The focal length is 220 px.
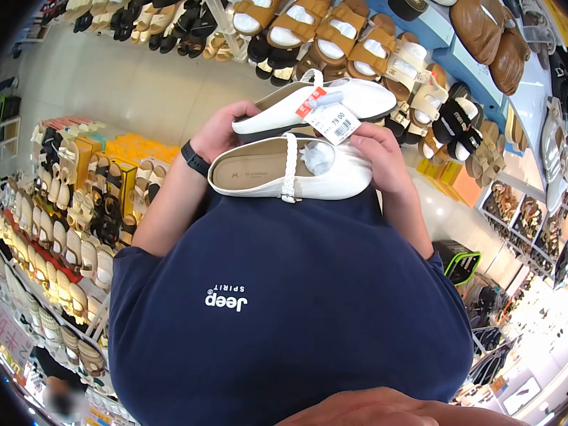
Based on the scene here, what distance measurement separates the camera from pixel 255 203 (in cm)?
26.8

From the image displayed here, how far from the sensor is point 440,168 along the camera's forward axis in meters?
1.02

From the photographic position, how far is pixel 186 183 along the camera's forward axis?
0.945 feet

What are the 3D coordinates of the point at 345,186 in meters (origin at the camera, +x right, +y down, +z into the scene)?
(0.078, -0.034, 0.272)

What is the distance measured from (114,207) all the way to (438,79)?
4.805ft

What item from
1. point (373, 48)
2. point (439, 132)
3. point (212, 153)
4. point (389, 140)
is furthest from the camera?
point (439, 132)

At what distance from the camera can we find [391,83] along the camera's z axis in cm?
46.0

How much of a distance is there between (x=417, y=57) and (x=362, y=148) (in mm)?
435

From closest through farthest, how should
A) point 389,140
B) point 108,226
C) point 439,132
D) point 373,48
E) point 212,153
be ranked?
1. point 389,140
2. point 212,153
3. point 373,48
4. point 439,132
5. point 108,226

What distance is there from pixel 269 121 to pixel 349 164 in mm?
114

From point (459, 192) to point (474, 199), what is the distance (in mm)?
174

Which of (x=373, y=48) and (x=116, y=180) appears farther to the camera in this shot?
(x=116, y=180)

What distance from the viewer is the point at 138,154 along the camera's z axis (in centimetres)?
108.6

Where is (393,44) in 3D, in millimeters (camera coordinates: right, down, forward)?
(262, -426, 369)

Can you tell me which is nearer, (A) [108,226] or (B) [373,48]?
(B) [373,48]

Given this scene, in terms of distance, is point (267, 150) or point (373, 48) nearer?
point (267, 150)

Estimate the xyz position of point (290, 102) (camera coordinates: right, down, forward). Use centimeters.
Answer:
(0.6, -13.3, 23.7)

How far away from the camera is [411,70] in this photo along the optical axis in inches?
16.25

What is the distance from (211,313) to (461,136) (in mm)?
776

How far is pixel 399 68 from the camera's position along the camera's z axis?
42.0 centimetres

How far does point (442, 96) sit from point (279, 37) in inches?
18.21

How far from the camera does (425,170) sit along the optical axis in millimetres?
1140

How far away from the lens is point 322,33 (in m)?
0.38
